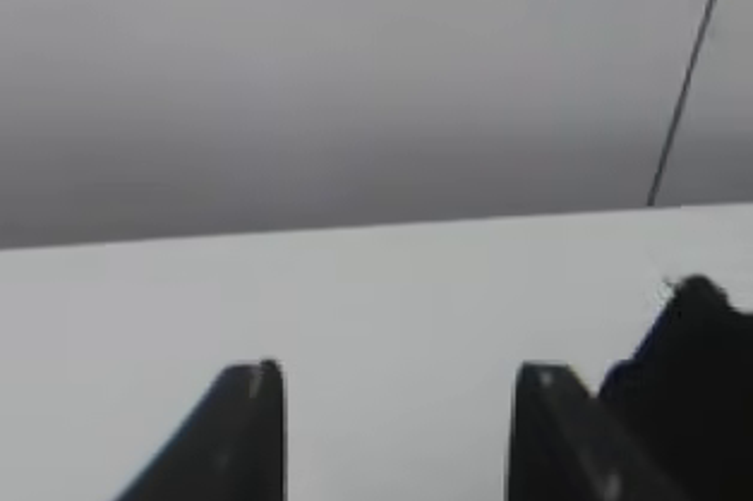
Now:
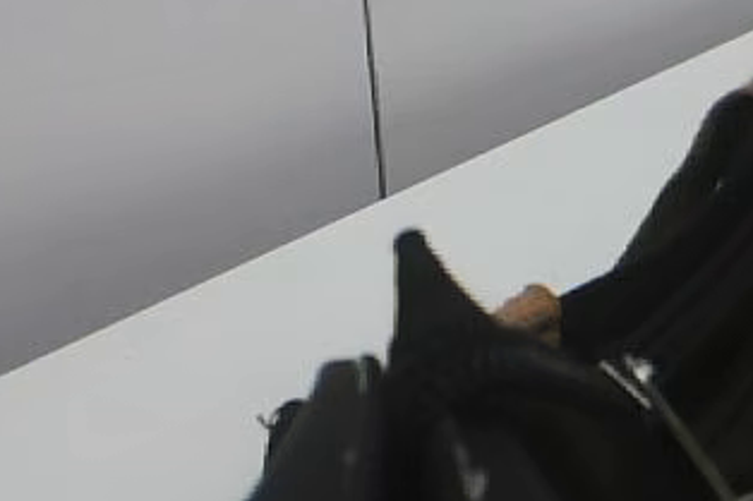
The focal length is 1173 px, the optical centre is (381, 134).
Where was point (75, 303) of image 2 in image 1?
[353, 216]
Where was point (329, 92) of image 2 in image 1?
[634, 110]
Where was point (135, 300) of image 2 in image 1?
[401, 233]
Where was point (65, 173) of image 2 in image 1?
[388, 101]
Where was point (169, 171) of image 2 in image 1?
[471, 130]
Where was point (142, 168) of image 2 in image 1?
[451, 120]
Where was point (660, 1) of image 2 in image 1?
out of view
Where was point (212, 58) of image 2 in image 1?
[545, 44]
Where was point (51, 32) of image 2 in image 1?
out of view
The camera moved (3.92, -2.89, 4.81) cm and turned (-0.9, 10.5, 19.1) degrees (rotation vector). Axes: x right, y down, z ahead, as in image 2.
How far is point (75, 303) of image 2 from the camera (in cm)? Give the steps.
Match in image 1: (353, 216)
Lens distortion: small
With the camera's turn undone = (353, 216) rotated by (0.9, -10.5, -19.1) degrees = (165, 240)
Parallax in x = 165 - 75 = 90 px
Pixels from centre = 165 - 381 = -216 px
Depth = (focal length × move right - pixels from centre × move ahead) / parallax = (1173 × 3.92 - (-216) × 4.81) / 90 = (4598.16 - (-1038.96)) / 90 = 5637.12 / 90 = 62.6 cm
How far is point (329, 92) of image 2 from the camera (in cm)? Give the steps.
Match in image 1: (634, 110)
Lens distortion: small
With the camera's turn undone = (634, 110) rotated by (0.9, -10.5, -19.1) degrees = (395, 48)
Parallax in x = 395 - 329 = 66 px
Pixels from centre = 395 - 381 = 14 px
Depth = (focal length × move right - pixels from centre × move ahead) / parallax = (1173 × 3.92 - 14 × 4.81) / 66 = (4598.16 - 67.34) / 66 = 4530.82 / 66 = 68.6 cm
